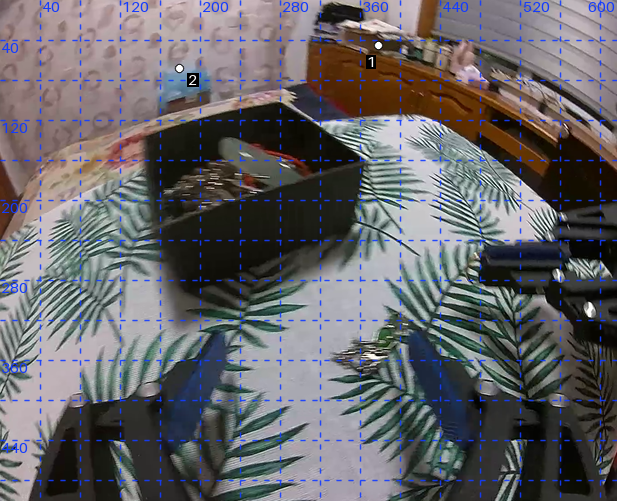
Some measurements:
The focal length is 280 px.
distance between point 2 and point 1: 131.9 cm
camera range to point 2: 145.4 cm
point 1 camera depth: 128.8 cm
